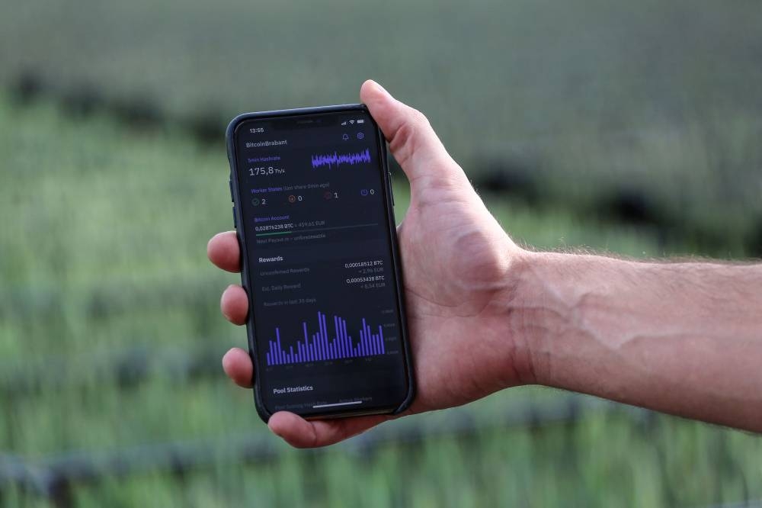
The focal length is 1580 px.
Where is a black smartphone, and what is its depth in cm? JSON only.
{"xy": [320, 262], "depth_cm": 74.4}
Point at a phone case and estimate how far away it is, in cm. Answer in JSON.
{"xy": [245, 257], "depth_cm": 74.2}
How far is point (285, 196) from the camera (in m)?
0.749
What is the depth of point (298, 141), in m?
0.754
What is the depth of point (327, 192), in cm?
75.0
